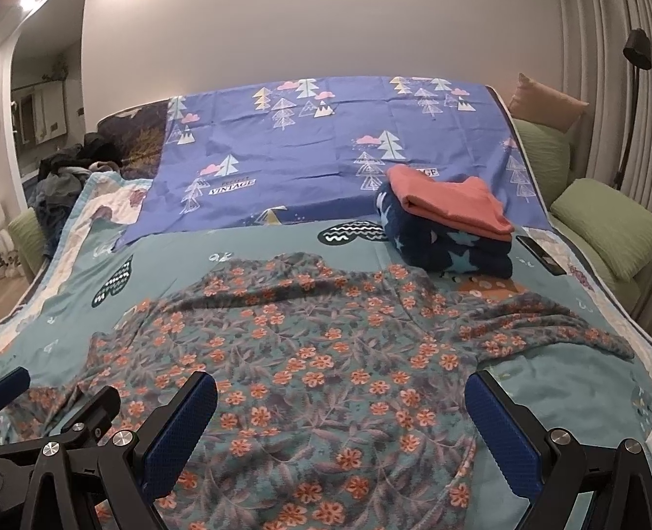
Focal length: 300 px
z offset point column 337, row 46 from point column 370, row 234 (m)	0.545
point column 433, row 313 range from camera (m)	0.350
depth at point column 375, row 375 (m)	0.276
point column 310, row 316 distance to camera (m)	0.356
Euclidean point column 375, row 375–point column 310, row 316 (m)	0.114
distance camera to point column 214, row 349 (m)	0.315
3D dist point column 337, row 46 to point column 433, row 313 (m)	1.300
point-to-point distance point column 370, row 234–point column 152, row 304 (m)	0.397
